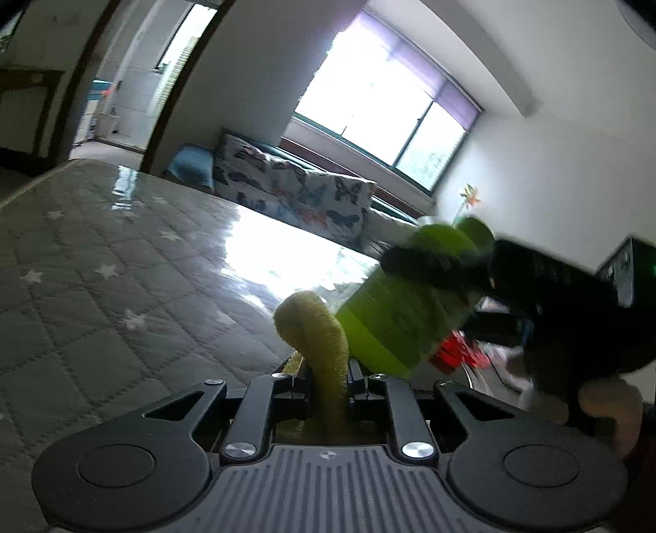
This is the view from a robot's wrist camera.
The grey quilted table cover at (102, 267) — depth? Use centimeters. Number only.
23.4
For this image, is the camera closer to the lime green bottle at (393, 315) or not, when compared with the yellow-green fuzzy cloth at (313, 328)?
no
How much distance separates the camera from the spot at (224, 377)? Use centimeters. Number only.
21.8
